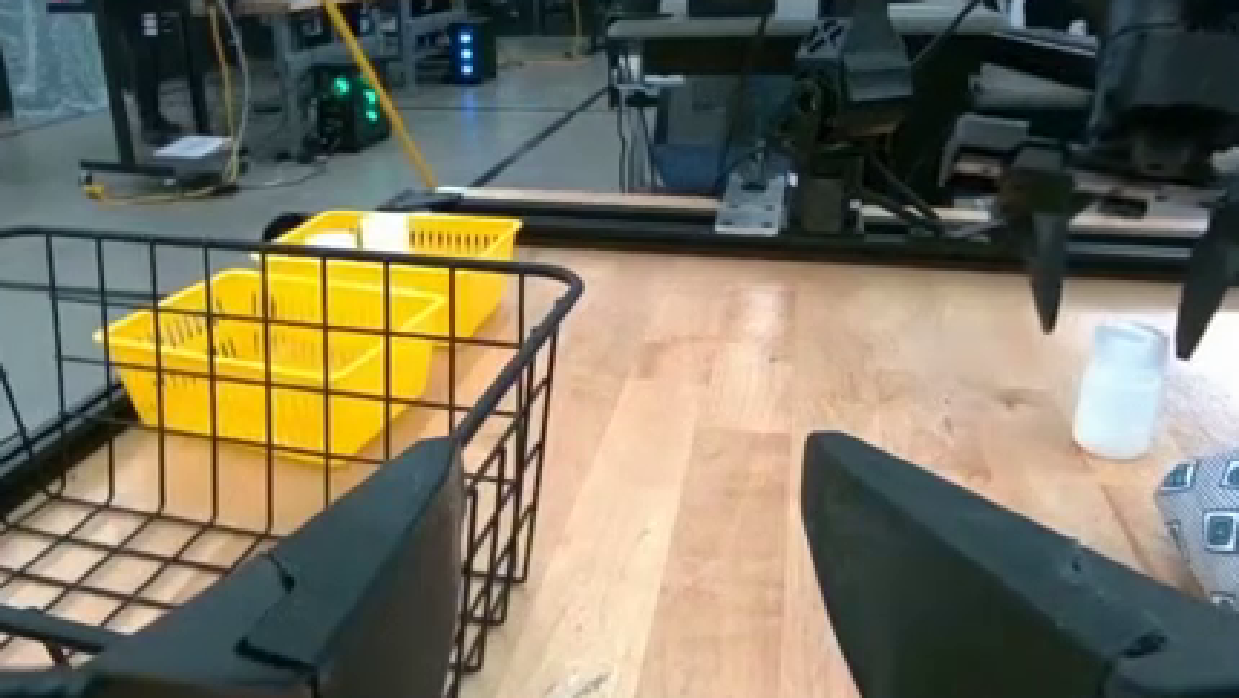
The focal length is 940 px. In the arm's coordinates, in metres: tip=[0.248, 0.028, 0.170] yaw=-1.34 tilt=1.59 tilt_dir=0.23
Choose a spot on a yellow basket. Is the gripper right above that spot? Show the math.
Yellow basket: at (364, 364)
Going straight down, the gripper lands: below the picture
Error right in the picture ≈ -0.107 m
Error up in the picture ≈ 0.334 m
Picture right, in the arm's axes = (cos(yaw), sin(yaw)) = (cos(-1.34), sin(-1.34)) = (0.229, -0.973)
Picture up, in the arm's axes = (-sin(yaw), cos(yaw)) = (0.973, 0.229)
Move = error right * picture right + error up * picture up = -0.107 * (0.229, -0.973) + 0.334 * (0.973, 0.229) = (0.300, 0.181) m
Goal = tip + move = (0.248, 0.028) + (0.300, 0.181) = (0.548, 0.209) m
Distance to move = sqrt(0.300^2 + 0.181^2) = 0.350 m
Lined up (within 0.02 m)? 0.350 >= 0.02, so no
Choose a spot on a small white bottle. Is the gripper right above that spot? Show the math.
Small white bottle: at (1122, 387)
Going straight down, the gripper lands: below the picture
Error right in the picture ≈ 0.263 m
Error up in the picture ≈ 0.316 m
Picture right, in the arm's axes = (cos(yaw), sin(yaw)) = (cos(-1.34), sin(-1.34)) = (0.229, -0.973)
Picture up, in the arm's axes = (-sin(yaw), cos(yaw)) = (0.973, 0.229)
Move = error right * picture right + error up * picture up = 0.263 * (0.229, -0.973) + 0.316 * (0.973, 0.229) = (0.368, -0.184) m
Goal = tip + move = (0.248, 0.028) + (0.368, -0.184) = (0.616, -0.156) m
Distance to move = sqrt(0.368^2 + (-0.184)^2) = 0.411 m
Lined up (within 0.02 m)? 0.411 >= 0.02, so no
